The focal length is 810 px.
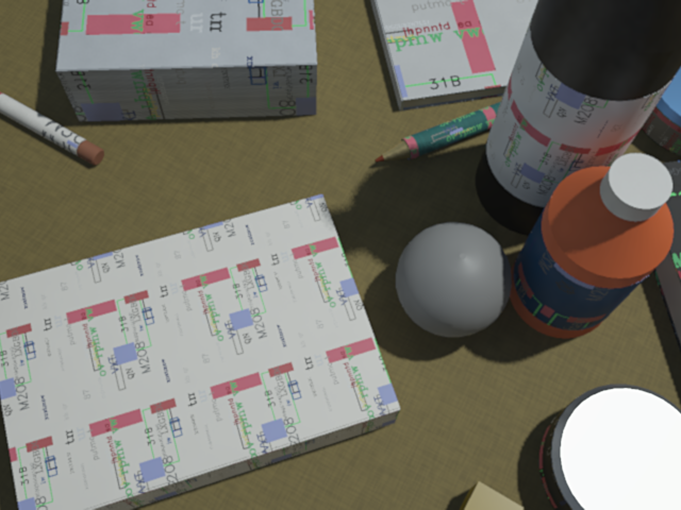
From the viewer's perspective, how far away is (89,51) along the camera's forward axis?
0.50 metres

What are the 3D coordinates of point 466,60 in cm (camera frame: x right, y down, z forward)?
(8.7, -13.5, 56.1)

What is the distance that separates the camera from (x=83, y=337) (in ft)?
1.47

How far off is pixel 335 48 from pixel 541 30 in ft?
0.73

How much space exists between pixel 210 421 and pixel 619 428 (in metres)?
0.22

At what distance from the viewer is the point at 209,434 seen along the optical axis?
16.88 inches

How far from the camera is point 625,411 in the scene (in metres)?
0.44

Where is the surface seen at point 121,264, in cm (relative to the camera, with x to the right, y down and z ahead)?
(-12.6, 0.5, 46.7)

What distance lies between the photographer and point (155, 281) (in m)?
0.46

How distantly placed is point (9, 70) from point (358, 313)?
30.6 centimetres

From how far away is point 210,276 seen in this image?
46.6cm

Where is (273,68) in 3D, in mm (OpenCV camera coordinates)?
(-41, -116, 505)

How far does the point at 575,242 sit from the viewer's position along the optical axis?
406 millimetres

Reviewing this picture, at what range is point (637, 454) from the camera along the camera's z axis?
16.96 inches

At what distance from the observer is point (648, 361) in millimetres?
489

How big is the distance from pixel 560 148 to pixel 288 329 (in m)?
0.18

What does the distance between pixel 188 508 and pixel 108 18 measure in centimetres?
30.3

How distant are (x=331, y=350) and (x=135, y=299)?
0.12 meters
